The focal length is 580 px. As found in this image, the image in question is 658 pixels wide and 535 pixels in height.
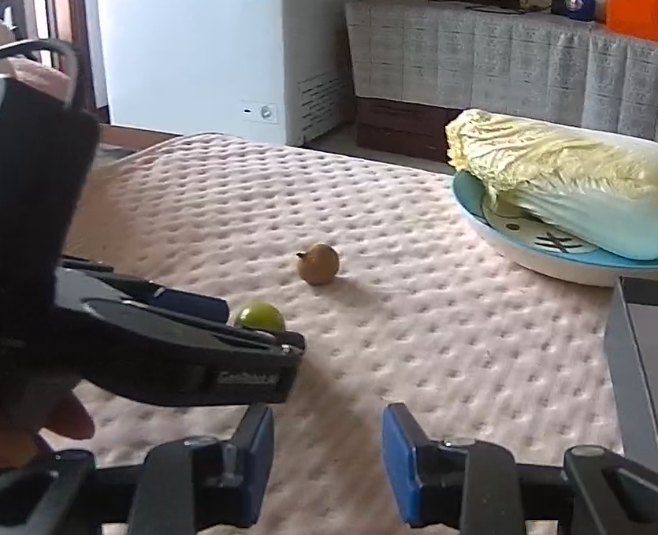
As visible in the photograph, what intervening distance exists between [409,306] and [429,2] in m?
1.70

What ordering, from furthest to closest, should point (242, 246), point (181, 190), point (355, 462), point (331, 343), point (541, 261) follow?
point (181, 190), point (242, 246), point (541, 261), point (331, 343), point (355, 462)

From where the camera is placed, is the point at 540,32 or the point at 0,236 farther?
the point at 540,32

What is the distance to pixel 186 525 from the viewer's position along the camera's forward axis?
0.221 feet

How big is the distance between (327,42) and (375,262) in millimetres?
1684

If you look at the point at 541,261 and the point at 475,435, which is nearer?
the point at 475,435

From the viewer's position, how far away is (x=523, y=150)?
15.82 inches

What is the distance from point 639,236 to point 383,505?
257 millimetres

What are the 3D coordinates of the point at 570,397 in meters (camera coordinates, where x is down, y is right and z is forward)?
(0.065, 0.122, 0.273)

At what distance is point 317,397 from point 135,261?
18.4 cm

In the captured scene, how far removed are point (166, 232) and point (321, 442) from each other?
0.768 ft

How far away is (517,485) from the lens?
0.08 metres

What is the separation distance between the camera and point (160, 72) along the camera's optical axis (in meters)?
1.95

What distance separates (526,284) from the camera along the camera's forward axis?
0.37 m

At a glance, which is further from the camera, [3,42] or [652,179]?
[3,42]

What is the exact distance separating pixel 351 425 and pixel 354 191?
0.888 ft

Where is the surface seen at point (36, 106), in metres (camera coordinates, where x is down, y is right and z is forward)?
(-0.039, -0.070, 0.125)

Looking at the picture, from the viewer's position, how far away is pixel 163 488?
77 millimetres

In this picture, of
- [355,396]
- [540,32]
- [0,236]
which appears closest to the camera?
[0,236]

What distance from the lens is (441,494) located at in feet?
0.30

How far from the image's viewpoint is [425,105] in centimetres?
179.8

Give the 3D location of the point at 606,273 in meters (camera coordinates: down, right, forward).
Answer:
(0.003, 0.167, 0.326)

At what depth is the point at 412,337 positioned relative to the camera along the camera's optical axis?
32.1cm
